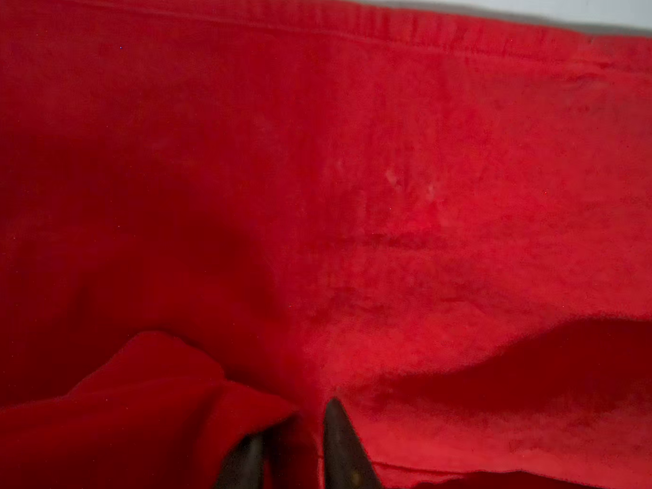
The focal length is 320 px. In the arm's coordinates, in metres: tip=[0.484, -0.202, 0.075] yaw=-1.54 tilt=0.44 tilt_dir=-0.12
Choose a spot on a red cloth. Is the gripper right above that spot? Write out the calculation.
Red cloth: at (420, 214)
Spot straight below the gripper: (291, 416)
Error right in the picture: about 0.063 m
Error up in the picture: about 0.056 m
Picture right, in the arm's axes = (cos(yaw), sin(yaw)) = (cos(-1.54), sin(-1.54)) = (0.031, -1.000)
Picture up, in the arm's axes = (-sin(yaw), cos(yaw)) = (1.000, 0.031)
Move = error right * picture right + error up * picture up = 0.063 * (0.031, -1.000) + 0.056 * (1.000, 0.031) = (0.058, -0.061) m
Target = tip + move = (0.484, -0.202) + (0.058, -0.061) = (0.542, -0.263) m
Distance to move = sqrt(0.058^2 + (-0.061)^2) = 0.084 m
Lined up (within 0.02 m)? 0.084 >= 0.02, so no
